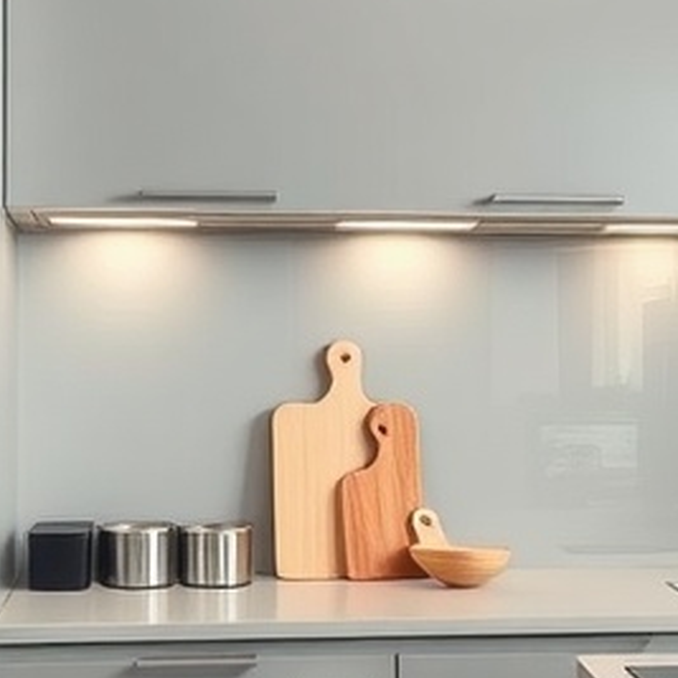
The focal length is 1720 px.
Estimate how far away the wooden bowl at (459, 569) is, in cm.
297.1
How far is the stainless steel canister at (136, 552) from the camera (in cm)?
298.0
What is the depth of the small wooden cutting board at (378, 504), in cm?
317.0
